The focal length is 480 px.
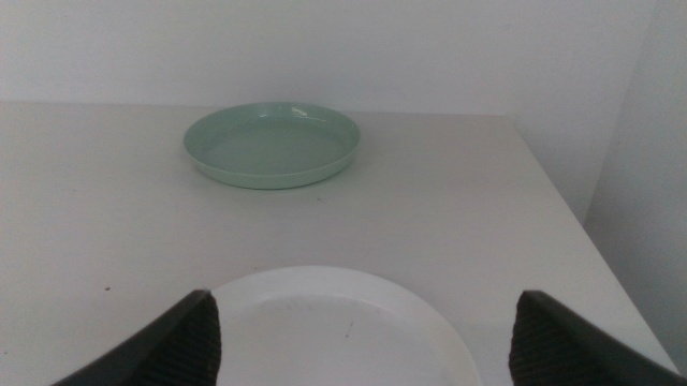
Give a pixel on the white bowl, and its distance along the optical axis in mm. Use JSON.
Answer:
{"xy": [344, 328], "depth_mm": 320}

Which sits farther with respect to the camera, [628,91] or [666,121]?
[628,91]

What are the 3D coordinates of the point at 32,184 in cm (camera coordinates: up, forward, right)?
(0.7, 45.7, -29.1)

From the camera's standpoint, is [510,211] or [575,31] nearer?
[510,211]

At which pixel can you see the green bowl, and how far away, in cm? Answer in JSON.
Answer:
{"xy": [272, 144], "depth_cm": 54.8}

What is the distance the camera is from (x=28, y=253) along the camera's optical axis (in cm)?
37.2

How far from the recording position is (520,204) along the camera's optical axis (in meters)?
0.457

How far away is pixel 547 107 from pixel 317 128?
30.5 cm

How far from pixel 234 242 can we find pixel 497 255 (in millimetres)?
213

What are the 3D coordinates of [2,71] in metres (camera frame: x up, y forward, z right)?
(0.151, 0.609, -0.427)

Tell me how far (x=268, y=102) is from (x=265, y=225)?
0.852 ft

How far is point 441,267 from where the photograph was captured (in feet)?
1.239

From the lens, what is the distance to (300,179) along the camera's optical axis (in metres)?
0.466

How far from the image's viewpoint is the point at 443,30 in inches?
23.17

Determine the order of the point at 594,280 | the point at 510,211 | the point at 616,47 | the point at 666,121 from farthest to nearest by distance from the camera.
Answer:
the point at 616,47
the point at 666,121
the point at 510,211
the point at 594,280

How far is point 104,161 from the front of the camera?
0.500m

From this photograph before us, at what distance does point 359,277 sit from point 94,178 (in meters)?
0.289

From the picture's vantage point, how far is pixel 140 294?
34.2 cm

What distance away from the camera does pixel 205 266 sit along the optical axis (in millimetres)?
370
